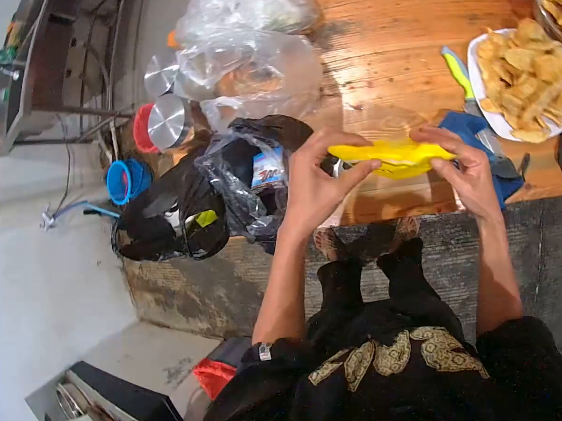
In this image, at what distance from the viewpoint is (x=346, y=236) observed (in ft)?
4.121

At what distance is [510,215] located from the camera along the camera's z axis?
3.251 feet

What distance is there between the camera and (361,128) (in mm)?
519

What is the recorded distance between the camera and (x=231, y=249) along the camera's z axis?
1.505 metres

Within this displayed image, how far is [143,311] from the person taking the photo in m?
1.928

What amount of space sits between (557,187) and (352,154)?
0.470 m

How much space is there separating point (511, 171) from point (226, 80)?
622 mm

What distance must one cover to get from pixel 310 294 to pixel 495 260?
126.9 centimetres

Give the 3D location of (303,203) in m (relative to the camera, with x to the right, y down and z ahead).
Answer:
(0.024, -0.007, 0.304)

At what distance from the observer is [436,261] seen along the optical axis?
1153 mm

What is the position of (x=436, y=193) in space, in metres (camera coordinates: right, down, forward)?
(0.300, -0.033, 0.497)

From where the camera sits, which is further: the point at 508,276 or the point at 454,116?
the point at 454,116

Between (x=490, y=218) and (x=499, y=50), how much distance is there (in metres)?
0.330

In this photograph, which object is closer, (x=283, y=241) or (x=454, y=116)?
(x=283, y=241)

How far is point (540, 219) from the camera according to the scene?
0.927 m

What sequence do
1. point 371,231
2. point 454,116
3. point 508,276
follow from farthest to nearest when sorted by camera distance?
point 371,231 > point 454,116 > point 508,276

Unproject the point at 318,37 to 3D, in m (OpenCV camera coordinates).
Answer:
(0.058, -0.359, 0.514)

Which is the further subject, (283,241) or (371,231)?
(371,231)

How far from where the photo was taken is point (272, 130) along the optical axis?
0.389m

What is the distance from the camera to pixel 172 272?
1.777 metres

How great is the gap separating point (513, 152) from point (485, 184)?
237mm

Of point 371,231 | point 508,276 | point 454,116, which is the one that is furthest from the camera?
point 371,231

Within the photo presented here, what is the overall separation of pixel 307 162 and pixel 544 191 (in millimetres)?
481
